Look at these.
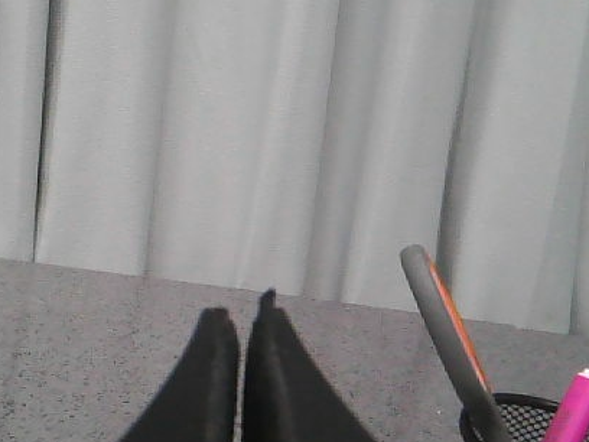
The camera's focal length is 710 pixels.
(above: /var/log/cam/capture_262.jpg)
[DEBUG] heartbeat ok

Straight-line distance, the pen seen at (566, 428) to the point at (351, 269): 385 mm.
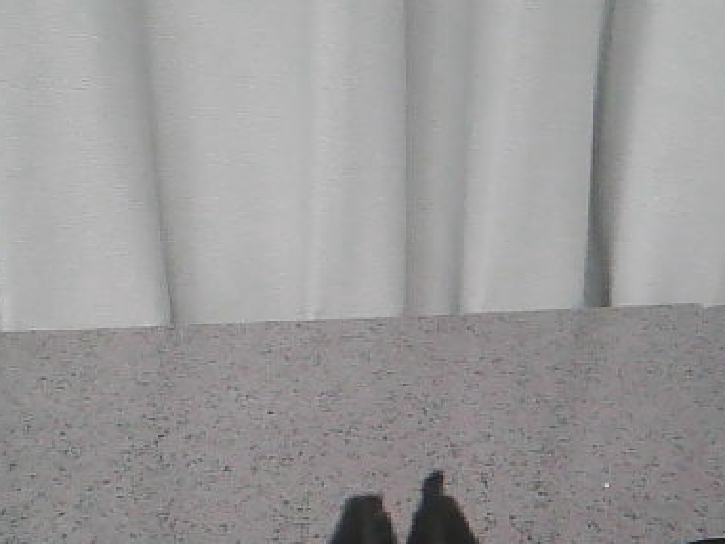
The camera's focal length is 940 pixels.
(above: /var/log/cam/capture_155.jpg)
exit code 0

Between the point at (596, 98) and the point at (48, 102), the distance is 349 mm.
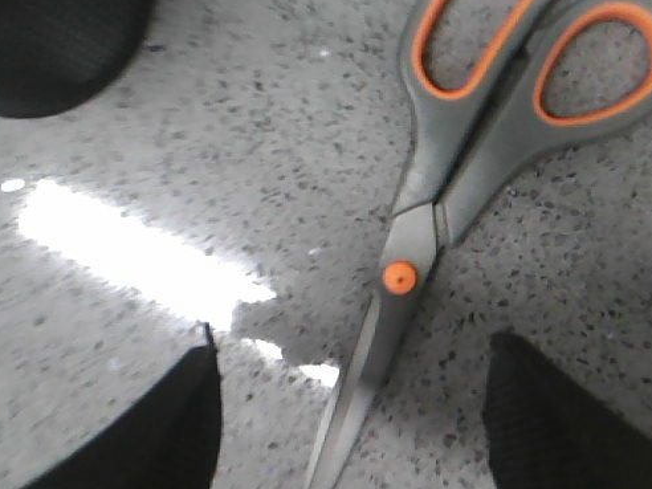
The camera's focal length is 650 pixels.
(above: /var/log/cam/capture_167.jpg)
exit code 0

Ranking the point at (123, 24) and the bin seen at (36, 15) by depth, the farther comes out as the point at (123, 24).
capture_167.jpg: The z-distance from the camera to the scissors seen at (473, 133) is 192 mm.
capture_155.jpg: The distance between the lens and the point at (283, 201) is 614 mm.
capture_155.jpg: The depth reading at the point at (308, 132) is 587 mm.
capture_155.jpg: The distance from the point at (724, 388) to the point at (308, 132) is 307 mm.
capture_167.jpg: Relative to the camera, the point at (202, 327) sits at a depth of 209 mm.
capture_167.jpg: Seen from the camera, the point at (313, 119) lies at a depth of 204 mm.
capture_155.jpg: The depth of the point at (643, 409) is 558 mm.
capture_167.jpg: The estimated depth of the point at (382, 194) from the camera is 203 mm.
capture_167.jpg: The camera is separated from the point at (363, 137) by 203 mm.
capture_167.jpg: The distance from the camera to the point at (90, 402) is 212 mm.
